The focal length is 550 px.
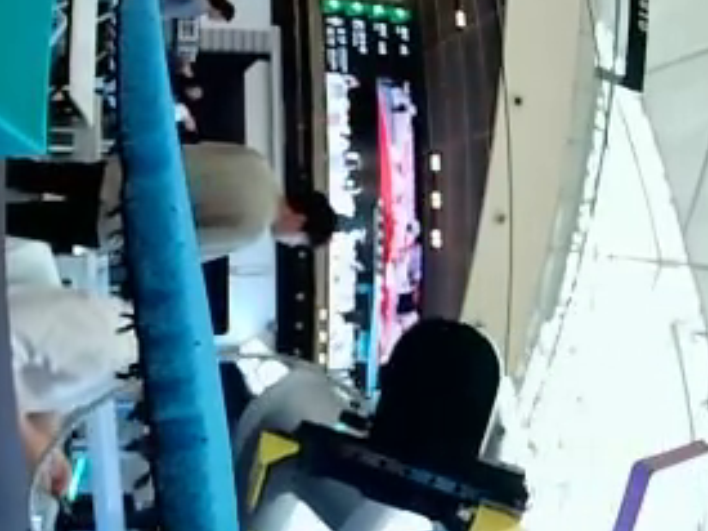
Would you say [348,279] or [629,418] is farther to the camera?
[348,279]

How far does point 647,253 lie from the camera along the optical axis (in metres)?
4.779

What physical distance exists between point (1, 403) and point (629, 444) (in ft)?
16.963

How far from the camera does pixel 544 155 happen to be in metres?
5.821

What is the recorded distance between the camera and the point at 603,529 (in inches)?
174.86

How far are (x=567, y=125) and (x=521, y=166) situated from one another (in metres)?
0.840

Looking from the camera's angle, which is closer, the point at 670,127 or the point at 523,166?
the point at 670,127

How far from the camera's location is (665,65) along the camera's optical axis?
448.8cm

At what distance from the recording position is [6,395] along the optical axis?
76.7 centimetres

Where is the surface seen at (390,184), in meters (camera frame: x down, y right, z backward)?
(-1.059, 0.492, -7.109)

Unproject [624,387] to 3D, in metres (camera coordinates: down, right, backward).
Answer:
(1.066, 2.668, -4.723)

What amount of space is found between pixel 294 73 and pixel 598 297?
4632 millimetres

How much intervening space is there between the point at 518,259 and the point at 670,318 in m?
1.986

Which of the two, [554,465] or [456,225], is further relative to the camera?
[456,225]

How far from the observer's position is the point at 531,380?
5.827 metres

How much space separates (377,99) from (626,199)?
11.542 ft

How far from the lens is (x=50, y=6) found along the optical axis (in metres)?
0.554

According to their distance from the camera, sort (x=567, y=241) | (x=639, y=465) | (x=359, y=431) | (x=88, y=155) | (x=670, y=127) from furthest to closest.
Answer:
(x=567, y=241), (x=670, y=127), (x=88, y=155), (x=639, y=465), (x=359, y=431)

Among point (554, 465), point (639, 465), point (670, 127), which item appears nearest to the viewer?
point (639, 465)

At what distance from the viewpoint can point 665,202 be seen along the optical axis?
4.591 metres

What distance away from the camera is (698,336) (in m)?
4.077

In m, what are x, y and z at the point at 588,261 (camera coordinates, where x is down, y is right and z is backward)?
(-0.095, 2.482, -5.371)

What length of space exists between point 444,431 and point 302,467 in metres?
0.081
